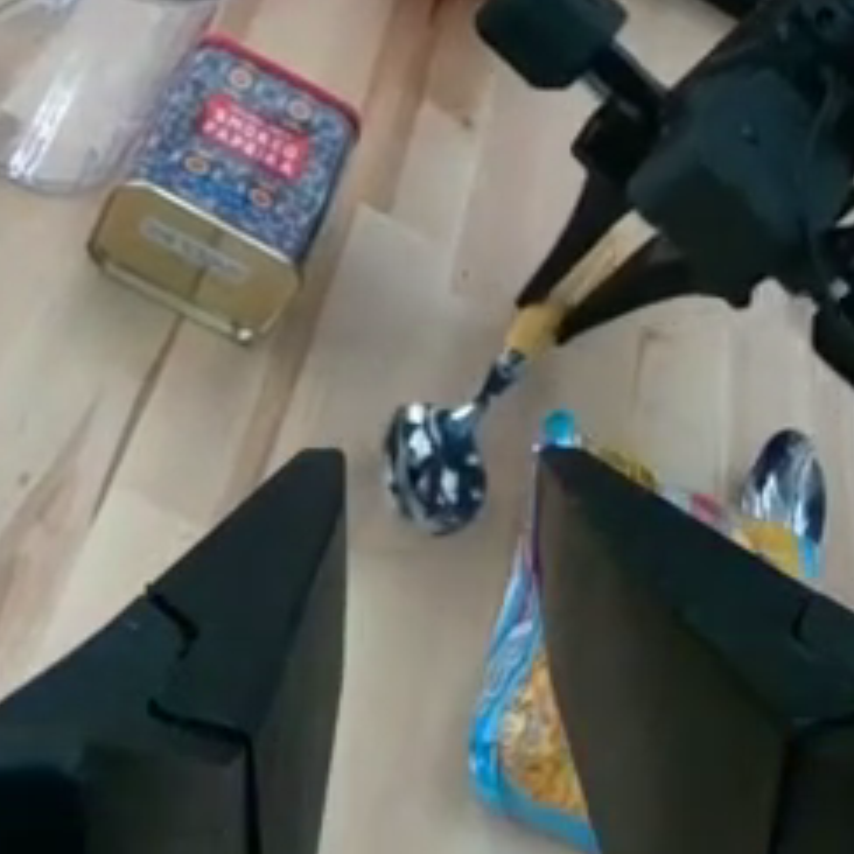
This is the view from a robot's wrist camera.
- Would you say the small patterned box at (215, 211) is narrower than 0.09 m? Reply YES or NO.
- YES.
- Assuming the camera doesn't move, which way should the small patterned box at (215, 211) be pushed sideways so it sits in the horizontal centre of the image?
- Right.
